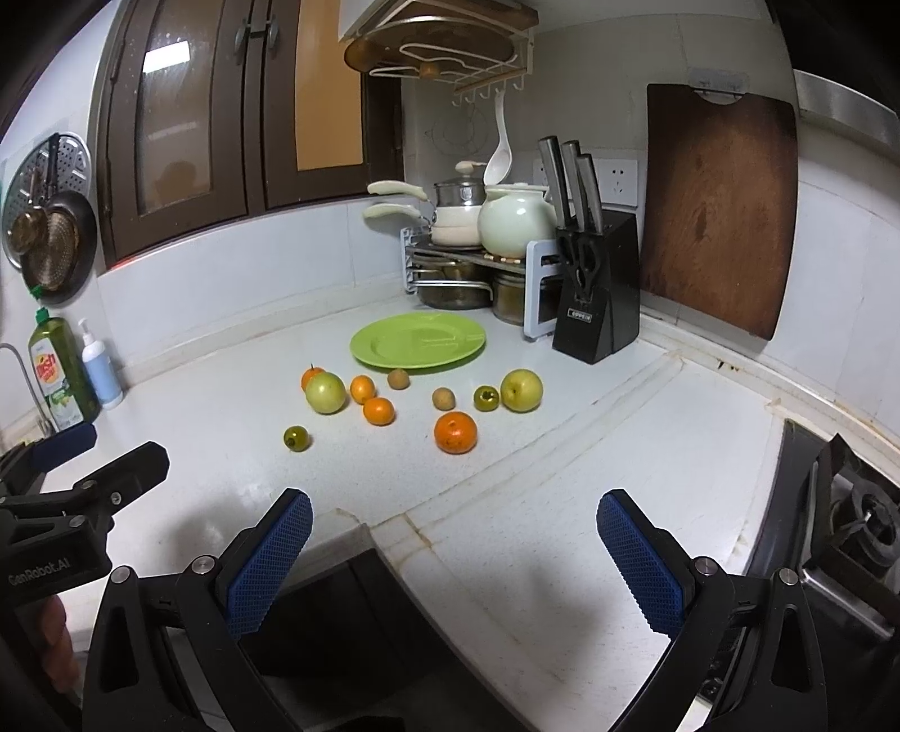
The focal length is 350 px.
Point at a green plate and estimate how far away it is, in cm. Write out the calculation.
Location: (414, 339)
Edges: (350, 345), (485, 336)
Span in pixels = √((485 - 350)² + (345 - 336)²) = 135 px
Physical span ≈ 22.1 cm
Depth = focal length × physical span / span in pixels = 350 × 22.1 / 135 = 57.3 cm
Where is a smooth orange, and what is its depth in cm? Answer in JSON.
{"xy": [360, 387], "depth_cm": 41.7}
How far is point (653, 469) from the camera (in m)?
0.31
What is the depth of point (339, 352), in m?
0.57
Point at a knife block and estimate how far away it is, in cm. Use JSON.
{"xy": [598, 326], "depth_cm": 47.5}
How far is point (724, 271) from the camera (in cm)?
39.6
